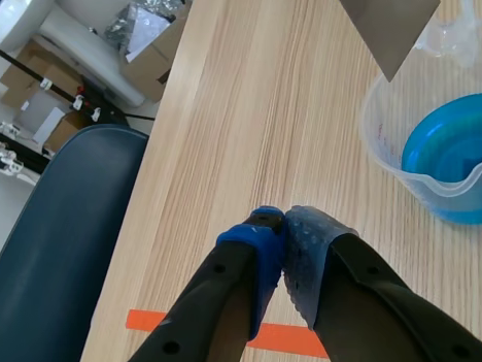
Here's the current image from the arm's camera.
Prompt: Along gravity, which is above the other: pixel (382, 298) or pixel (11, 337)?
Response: Pixel (382, 298) is higher.

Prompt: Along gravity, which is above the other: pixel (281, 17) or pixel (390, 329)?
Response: It's pixel (390, 329).

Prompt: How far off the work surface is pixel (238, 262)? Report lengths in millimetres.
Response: It's 195 millimetres up.

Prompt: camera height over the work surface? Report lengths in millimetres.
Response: The camera is at 263 millimetres.

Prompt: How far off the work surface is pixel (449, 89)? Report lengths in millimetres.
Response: It's 45 millimetres up.

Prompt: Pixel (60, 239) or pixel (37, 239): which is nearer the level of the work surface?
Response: Pixel (60, 239) is lower.

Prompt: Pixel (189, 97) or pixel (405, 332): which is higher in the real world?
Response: Pixel (405, 332) is higher.

